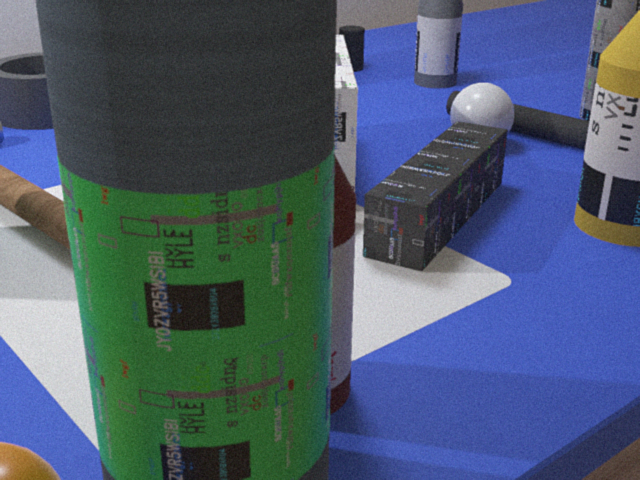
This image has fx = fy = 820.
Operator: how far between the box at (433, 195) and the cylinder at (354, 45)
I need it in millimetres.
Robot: Approx. 471 mm.
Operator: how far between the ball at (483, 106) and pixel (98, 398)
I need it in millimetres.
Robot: Approx. 491 mm.
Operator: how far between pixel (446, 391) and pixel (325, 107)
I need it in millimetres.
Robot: Approx. 205 mm.
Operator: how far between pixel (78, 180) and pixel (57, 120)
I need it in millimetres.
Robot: Approx. 18 mm.
